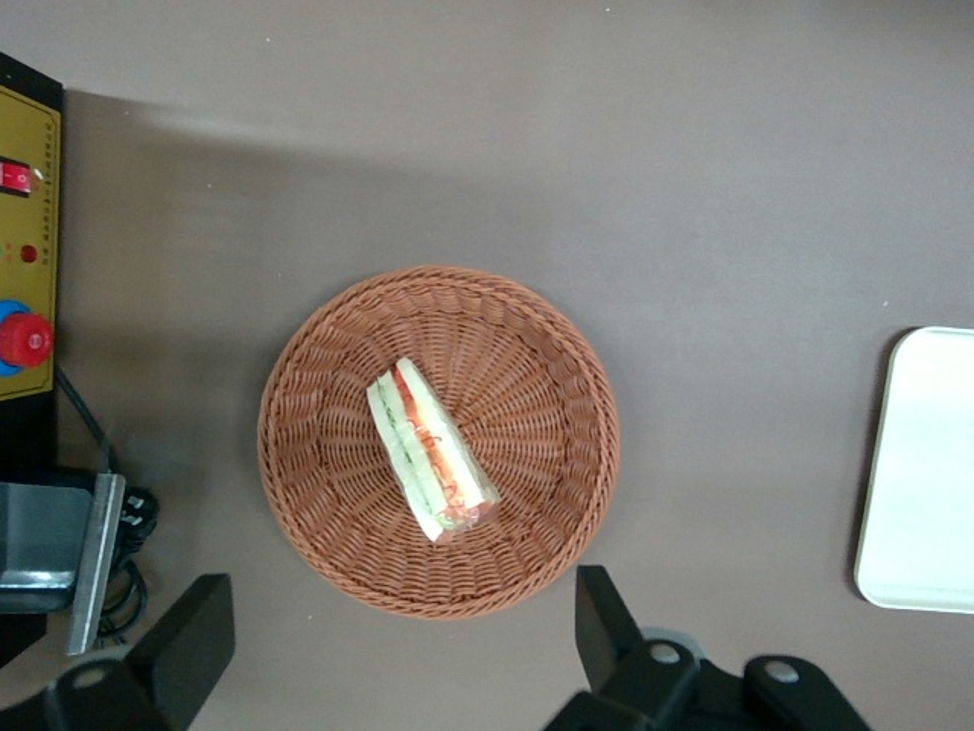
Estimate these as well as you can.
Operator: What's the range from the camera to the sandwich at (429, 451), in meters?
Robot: 0.439 m or so.
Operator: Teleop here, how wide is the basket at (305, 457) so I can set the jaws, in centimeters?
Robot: Somewhere near 29.5 cm.
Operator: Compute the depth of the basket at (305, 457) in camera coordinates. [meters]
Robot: Estimated at 0.514 m.
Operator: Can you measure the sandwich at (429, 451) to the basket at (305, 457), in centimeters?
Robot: Straight line: 14.0 cm.
